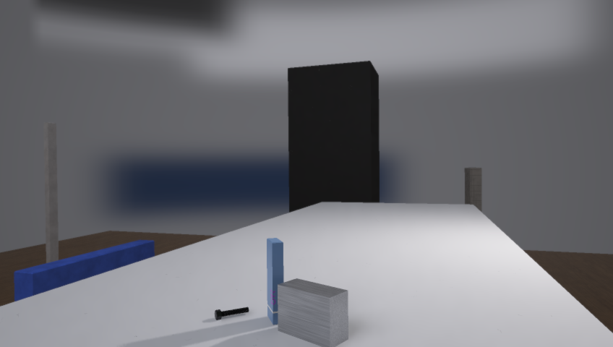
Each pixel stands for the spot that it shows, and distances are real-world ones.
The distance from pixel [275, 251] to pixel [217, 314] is 3.8 in.
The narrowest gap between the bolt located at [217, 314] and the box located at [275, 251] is 0.9 in.
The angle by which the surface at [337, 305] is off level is 90 degrees.
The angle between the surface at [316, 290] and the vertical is 88 degrees.
